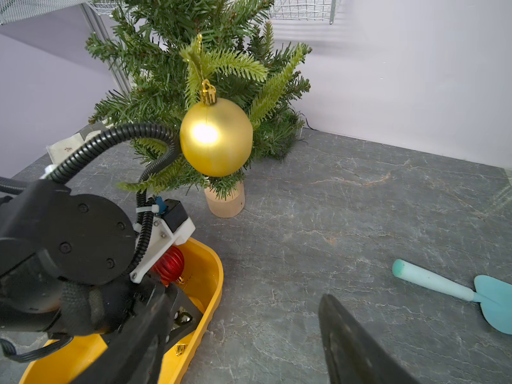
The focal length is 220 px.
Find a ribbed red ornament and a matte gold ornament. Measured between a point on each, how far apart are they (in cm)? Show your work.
Ribbed red ornament: at (168, 267), depth ≈ 29.6 cm
Matte gold ornament: at (215, 125), depth ≈ 15.0 cm
Offset in the image plane ≈ 16.5 cm
Depth offset = 29.6 - 15.0 = 14.6 cm
Straight-line distance = sqrt(offset in the image plane^2 + depth offset^2) = sqrt(16.5^2 + 14.6^2) = 22.0 cm
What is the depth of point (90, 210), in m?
0.141
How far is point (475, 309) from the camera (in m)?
0.305
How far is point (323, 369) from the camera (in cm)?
27.6
